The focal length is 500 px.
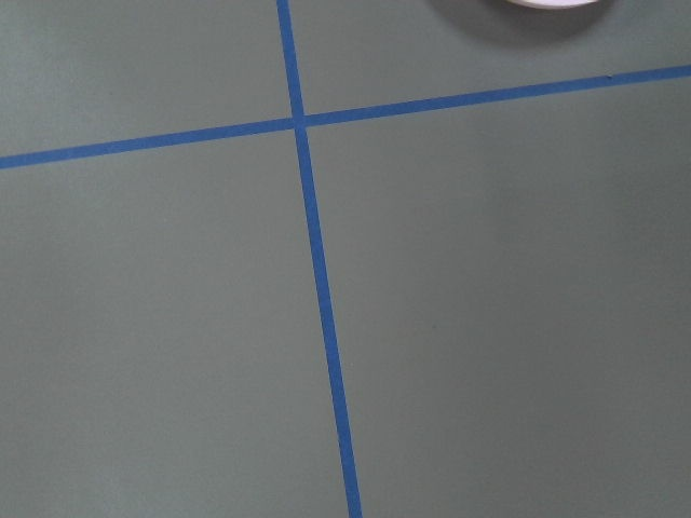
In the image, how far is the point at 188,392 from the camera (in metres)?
0.39

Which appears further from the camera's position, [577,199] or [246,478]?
[577,199]

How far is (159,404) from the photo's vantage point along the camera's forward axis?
39.2cm

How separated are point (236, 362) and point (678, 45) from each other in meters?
0.46

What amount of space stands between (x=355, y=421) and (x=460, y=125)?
25.7 cm

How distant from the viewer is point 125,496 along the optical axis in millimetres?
385

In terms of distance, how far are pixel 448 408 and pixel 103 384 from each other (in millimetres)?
272

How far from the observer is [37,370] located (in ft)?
1.29

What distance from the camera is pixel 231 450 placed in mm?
390

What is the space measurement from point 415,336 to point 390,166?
0.14 meters

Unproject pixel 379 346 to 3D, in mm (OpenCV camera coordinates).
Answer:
(27, 69, 401)

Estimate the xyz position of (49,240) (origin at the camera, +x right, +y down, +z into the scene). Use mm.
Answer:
(-239, -17, 403)

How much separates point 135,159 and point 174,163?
0.03 metres

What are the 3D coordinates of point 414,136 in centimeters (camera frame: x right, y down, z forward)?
(5.7, -10.4, 41.8)

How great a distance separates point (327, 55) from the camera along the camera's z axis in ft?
1.39

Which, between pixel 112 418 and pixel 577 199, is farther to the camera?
pixel 577 199

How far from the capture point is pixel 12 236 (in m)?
0.40

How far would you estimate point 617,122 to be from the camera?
0.42 m

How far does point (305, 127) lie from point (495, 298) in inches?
8.26

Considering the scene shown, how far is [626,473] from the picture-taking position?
395mm
